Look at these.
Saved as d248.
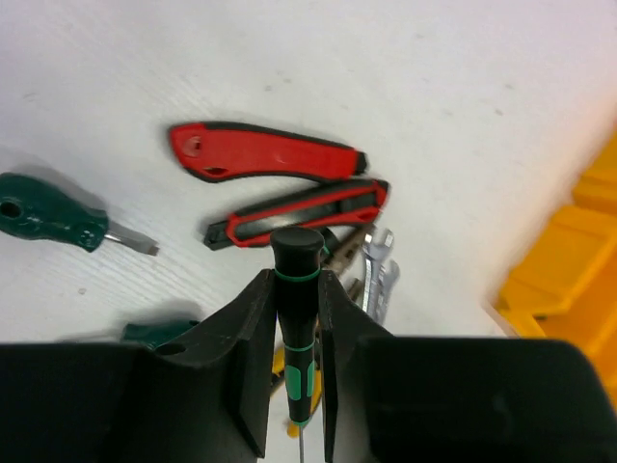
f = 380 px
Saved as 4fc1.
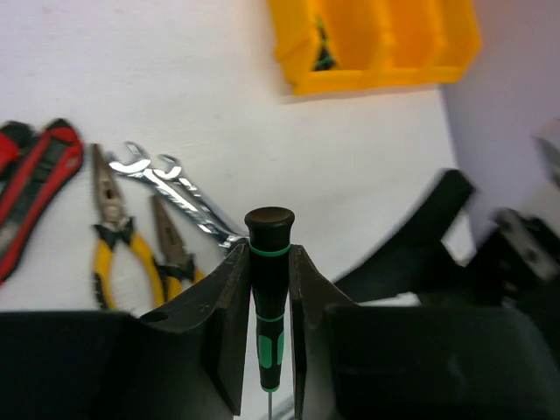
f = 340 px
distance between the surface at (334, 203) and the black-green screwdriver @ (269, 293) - 32.1cm.
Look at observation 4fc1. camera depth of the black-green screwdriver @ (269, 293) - 14.6cm.
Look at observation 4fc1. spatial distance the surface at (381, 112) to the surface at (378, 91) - 3.2cm.
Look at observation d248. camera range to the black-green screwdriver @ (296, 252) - 13.3cm.
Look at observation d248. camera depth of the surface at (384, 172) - 32.9cm.
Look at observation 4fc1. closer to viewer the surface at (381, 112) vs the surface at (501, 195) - The surface at (381, 112).
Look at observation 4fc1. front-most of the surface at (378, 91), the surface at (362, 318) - The surface at (362, 318).
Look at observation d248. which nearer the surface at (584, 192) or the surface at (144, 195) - The surface at (144, 195).
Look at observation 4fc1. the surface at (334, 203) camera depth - 45.4cm.
